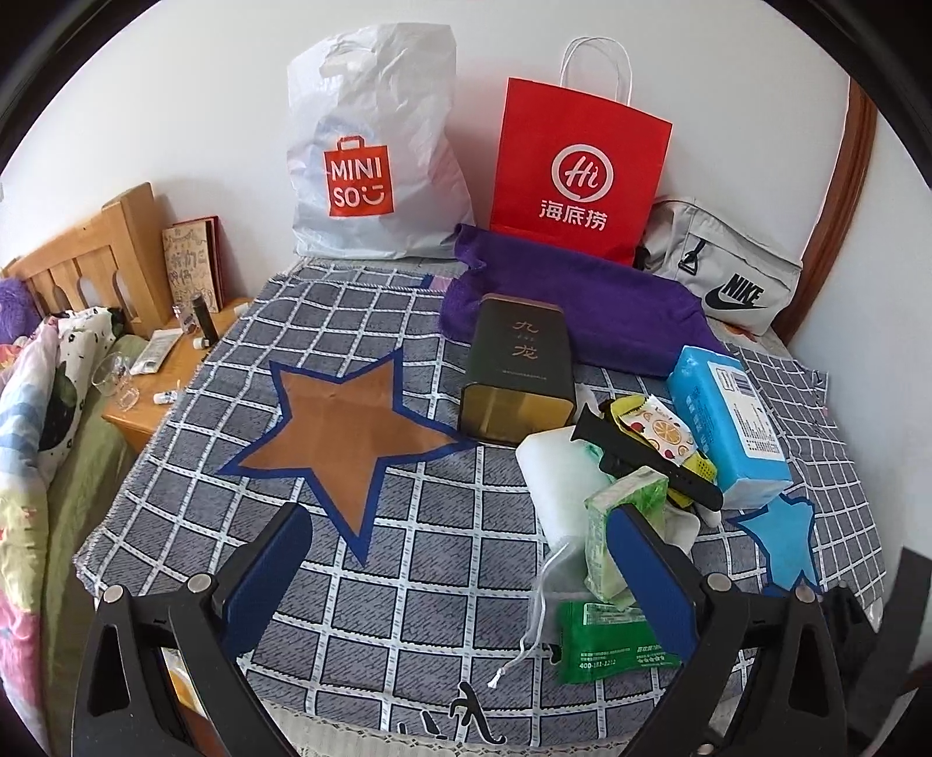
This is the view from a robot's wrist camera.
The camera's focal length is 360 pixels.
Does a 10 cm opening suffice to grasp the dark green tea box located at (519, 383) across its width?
Yes
